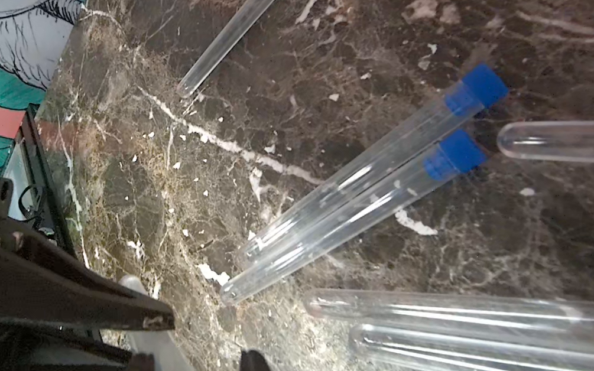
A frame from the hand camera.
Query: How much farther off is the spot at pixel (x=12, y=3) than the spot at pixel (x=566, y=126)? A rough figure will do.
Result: approx. 12 in
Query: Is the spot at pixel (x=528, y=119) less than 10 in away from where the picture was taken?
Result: yes
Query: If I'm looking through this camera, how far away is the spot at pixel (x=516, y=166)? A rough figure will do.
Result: approx. 7 in
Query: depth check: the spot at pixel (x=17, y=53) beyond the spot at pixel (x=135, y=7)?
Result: yes
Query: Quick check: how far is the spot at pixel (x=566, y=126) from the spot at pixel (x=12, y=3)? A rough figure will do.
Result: approx. 25 in
